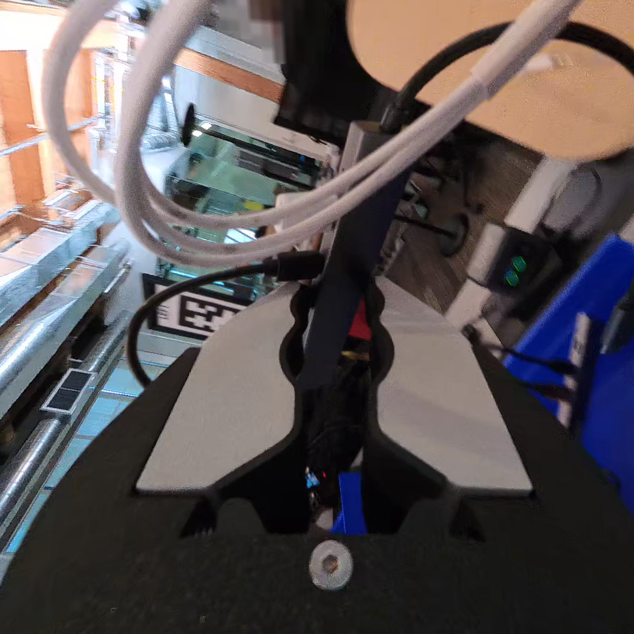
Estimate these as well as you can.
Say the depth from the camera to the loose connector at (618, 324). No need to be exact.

0.15 meters.

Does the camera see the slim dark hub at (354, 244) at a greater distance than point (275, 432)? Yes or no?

Yes.

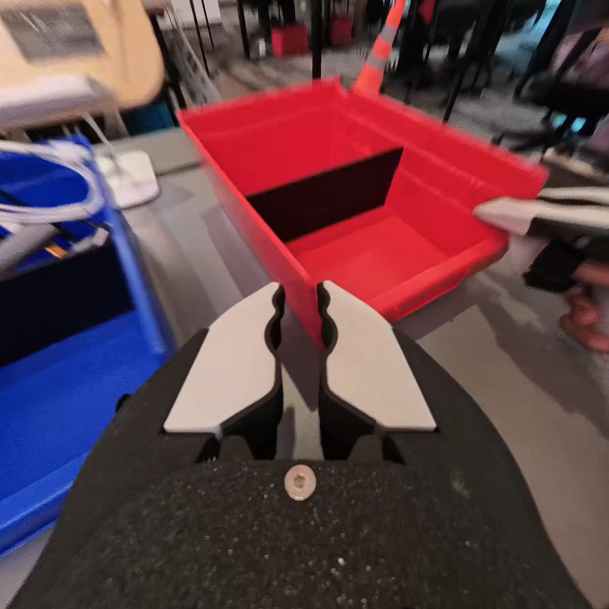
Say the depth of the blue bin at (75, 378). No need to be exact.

0.21 meters.

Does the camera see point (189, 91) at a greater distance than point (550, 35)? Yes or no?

Yes.

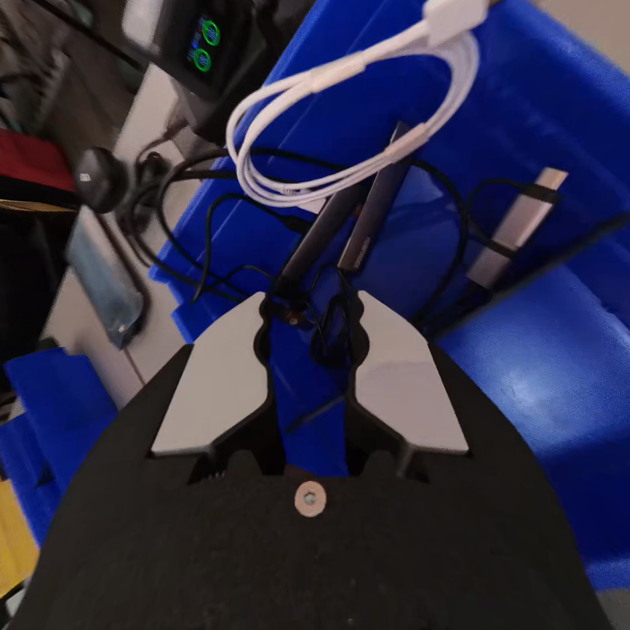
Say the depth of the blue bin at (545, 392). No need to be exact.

0.17 meters.

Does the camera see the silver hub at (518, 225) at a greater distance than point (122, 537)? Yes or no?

Yes.

